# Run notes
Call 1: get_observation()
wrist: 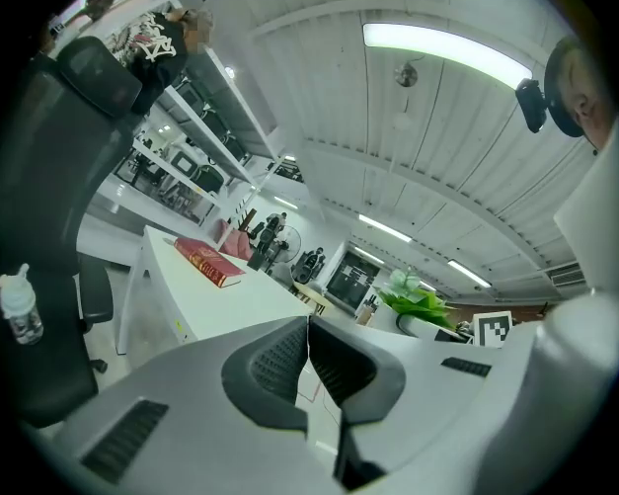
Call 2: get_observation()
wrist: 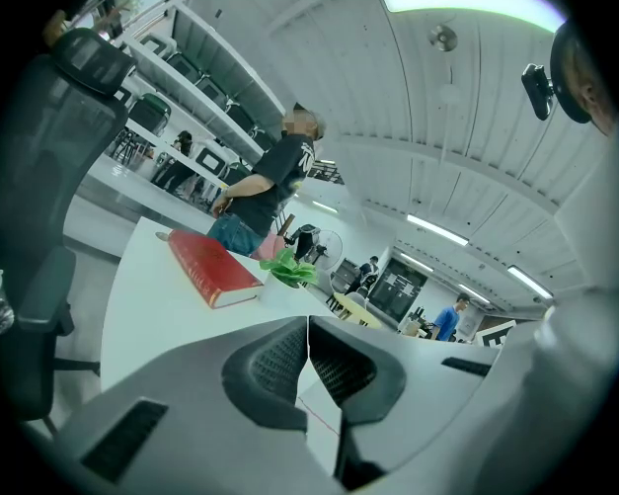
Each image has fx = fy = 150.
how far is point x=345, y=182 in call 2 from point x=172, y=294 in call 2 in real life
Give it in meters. About 3.53 meters, straight-line.
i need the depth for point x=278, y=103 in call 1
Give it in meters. It's about 1.73 meters away.
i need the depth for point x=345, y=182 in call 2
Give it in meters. Somewhere near 3.19 meters.
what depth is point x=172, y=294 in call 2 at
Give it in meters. 0.22 meters from the camera.
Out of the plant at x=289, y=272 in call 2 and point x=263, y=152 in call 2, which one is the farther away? Point x=263, y=152 in call 2 is further away.
